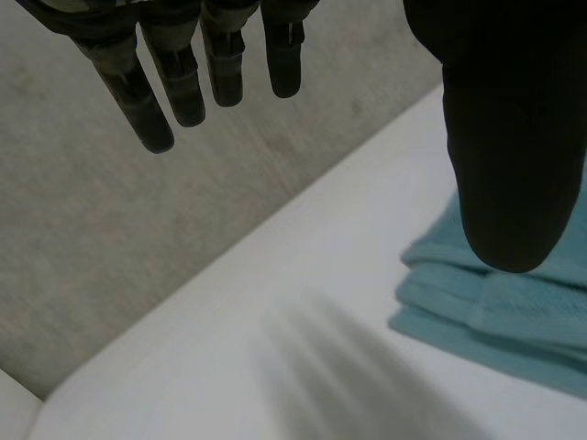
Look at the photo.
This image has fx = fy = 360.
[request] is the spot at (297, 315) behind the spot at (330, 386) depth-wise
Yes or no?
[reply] yes
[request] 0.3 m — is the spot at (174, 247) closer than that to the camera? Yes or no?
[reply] no
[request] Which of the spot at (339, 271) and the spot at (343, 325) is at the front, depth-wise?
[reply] Should be the spot at (343, 325).
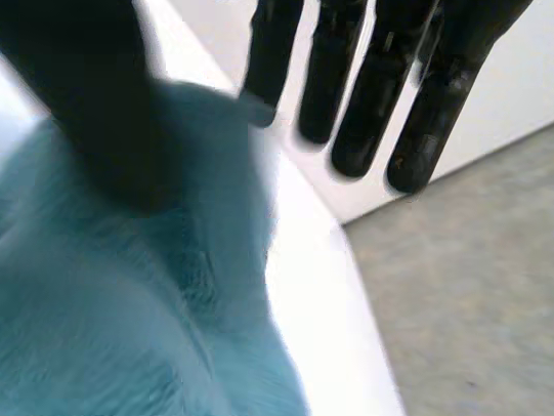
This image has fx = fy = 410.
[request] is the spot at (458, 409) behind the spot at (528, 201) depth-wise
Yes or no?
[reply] no
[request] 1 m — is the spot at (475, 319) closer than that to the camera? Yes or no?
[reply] yes
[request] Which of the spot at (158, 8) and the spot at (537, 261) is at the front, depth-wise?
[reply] Should be the spot at (158, 8).
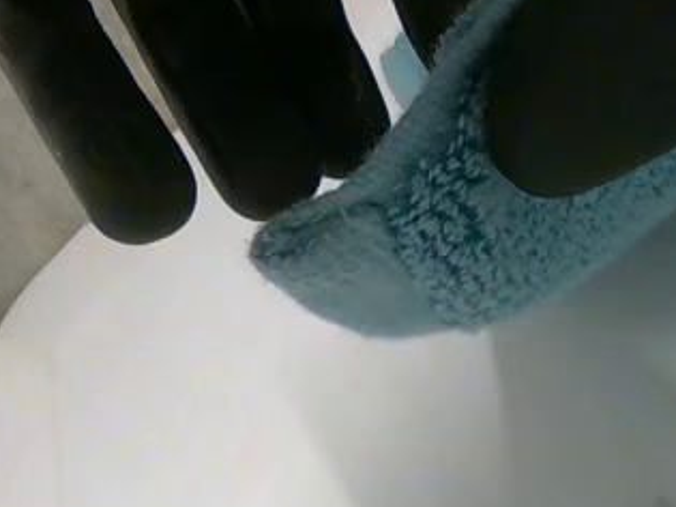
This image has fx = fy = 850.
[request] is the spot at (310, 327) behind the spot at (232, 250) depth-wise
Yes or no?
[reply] no
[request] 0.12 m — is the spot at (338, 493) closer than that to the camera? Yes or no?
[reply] no
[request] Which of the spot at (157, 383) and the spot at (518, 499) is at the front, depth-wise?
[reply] Should be the spot at (518, 499).
